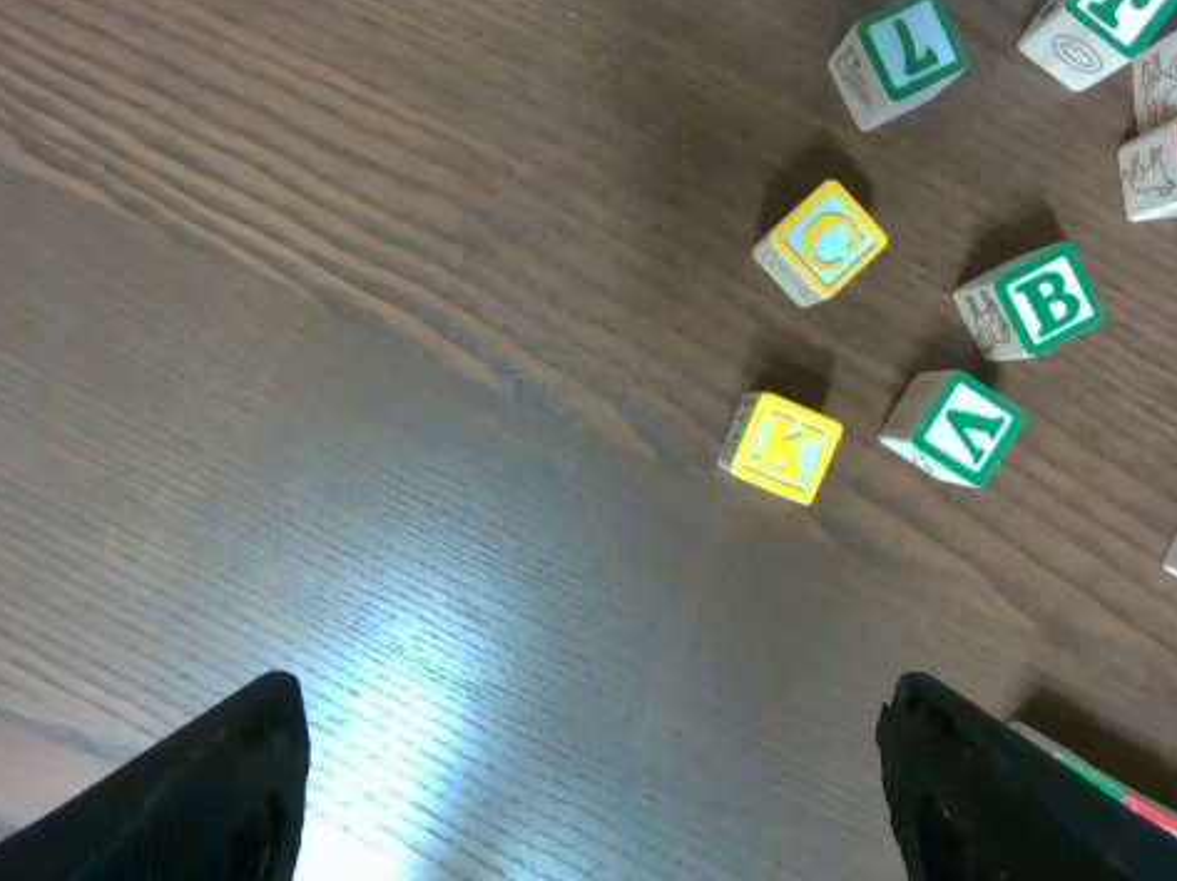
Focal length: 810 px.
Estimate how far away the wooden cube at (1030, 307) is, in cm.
27.6
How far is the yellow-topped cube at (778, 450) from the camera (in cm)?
27.3
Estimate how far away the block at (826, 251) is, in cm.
27.0
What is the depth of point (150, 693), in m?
0.304
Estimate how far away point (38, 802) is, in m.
0.306
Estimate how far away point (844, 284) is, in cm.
29.8
